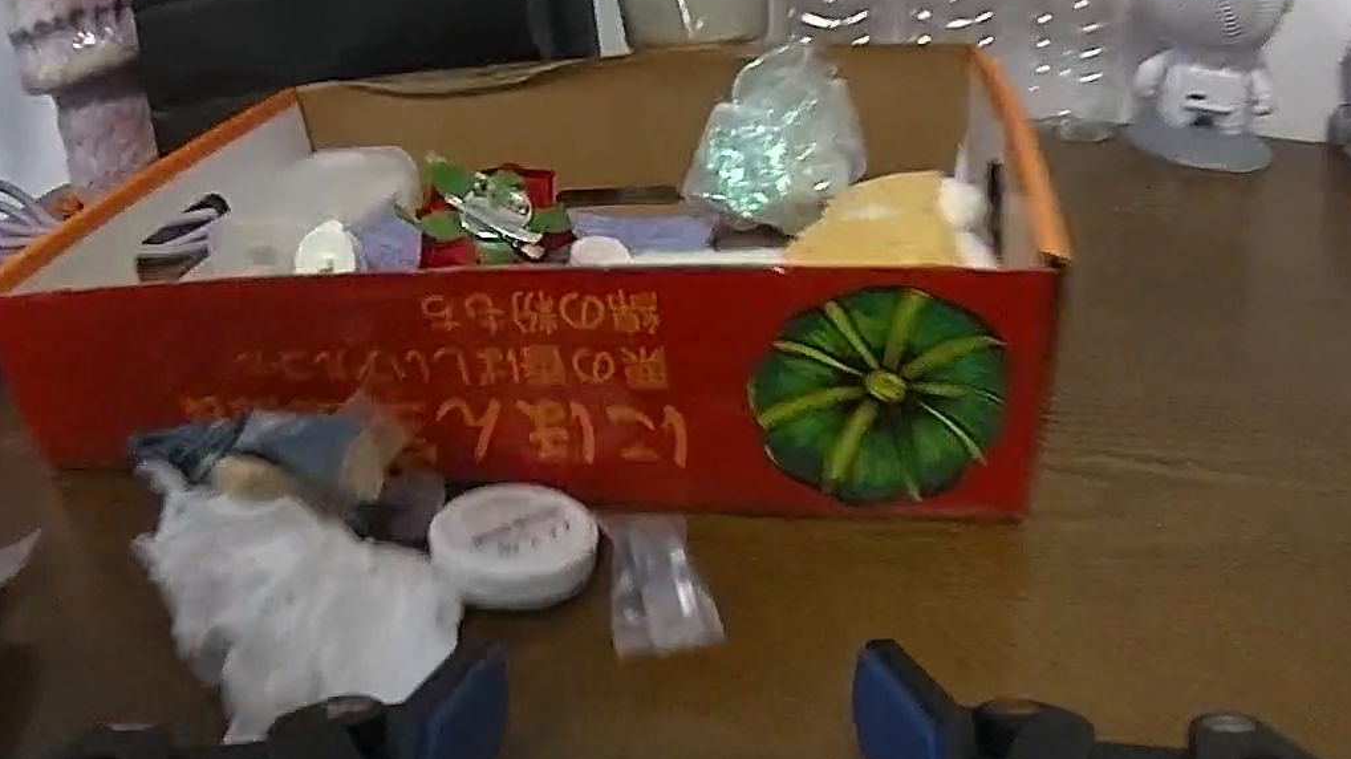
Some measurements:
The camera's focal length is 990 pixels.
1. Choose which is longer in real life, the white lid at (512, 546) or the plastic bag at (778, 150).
The plastic bag.
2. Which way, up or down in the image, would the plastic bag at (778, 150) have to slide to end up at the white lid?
Down.
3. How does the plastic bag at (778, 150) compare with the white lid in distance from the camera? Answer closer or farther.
Farther.
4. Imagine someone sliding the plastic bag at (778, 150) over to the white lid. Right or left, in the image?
Left.
